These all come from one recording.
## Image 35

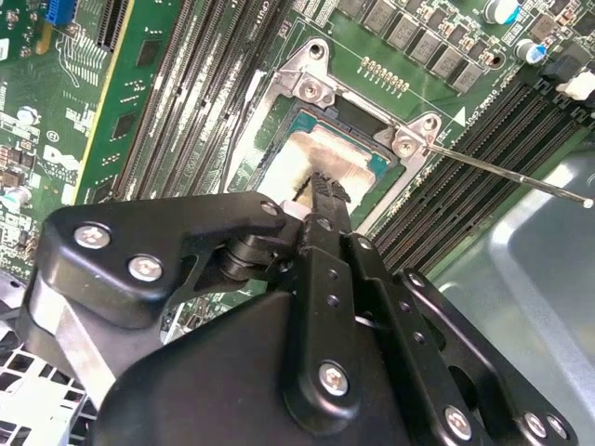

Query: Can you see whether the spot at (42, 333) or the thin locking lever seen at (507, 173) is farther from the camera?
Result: thin locking lever seen at (507, 173)
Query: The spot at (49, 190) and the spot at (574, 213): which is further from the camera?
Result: spot at (49, 190)
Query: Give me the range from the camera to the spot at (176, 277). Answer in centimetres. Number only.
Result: 7.2
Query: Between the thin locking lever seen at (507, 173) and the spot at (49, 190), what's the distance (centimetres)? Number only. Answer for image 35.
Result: 19.5
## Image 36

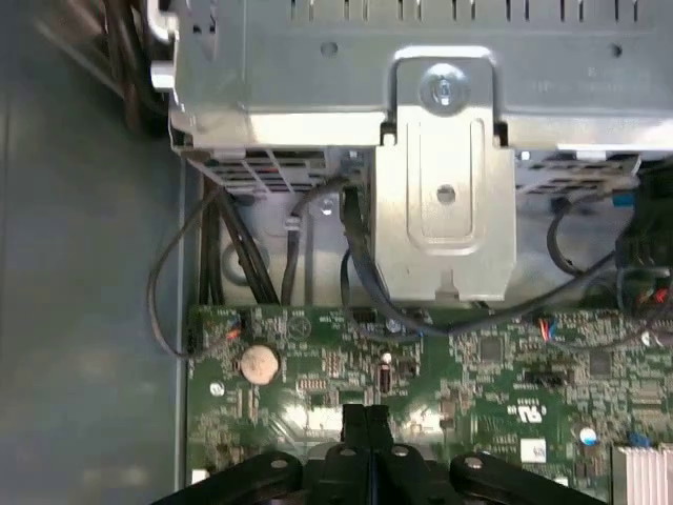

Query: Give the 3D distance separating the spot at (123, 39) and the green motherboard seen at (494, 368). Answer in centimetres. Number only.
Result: 21.6
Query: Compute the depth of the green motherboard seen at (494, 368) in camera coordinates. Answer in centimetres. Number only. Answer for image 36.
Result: 22.1
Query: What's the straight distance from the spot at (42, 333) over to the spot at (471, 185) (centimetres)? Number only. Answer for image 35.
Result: 16.9
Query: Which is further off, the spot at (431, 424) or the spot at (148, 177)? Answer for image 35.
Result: spot at (148, 177)
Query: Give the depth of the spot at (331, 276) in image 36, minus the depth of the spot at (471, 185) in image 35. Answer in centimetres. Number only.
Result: 6.7
